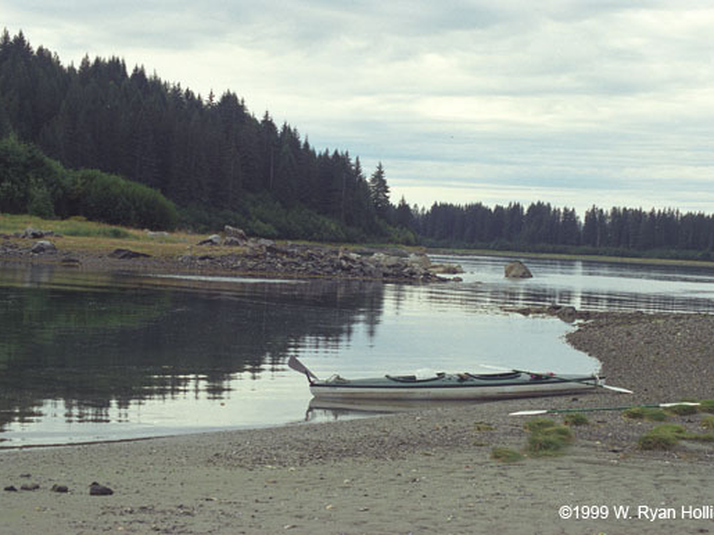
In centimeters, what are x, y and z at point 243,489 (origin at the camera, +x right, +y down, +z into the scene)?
(-171, 334, 1158)

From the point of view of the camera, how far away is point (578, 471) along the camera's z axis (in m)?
12.5

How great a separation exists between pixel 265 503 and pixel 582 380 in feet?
49.4

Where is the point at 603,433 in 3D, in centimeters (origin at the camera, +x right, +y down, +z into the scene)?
(500, 336, 1583)

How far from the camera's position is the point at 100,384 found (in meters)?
22.2

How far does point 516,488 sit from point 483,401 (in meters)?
11.3

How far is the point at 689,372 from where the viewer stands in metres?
26.6

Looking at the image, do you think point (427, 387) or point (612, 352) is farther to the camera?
point (612, 352)

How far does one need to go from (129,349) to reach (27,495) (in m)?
18.4

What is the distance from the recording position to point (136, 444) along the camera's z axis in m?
15.6

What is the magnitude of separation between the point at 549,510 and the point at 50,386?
1575cm

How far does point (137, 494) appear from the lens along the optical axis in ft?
36.9

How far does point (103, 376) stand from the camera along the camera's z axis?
23524 millimetres

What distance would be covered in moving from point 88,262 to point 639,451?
70141mm

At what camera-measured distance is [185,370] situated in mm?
25687

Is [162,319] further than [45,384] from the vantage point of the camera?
Yes

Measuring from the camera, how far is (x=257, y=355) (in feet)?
99.4

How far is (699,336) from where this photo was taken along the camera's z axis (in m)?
34.7

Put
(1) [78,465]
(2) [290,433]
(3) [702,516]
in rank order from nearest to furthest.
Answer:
(3) [702,516]
(1) [78,465]
(2) [290,433]

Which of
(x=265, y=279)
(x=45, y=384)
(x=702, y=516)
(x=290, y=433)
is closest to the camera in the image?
(x=702, y=516)

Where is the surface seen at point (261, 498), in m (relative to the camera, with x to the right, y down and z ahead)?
(-1.37, 3.30, 11.04)

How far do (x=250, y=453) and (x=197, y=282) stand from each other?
2032 inches

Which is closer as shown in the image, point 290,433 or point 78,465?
point 78,465
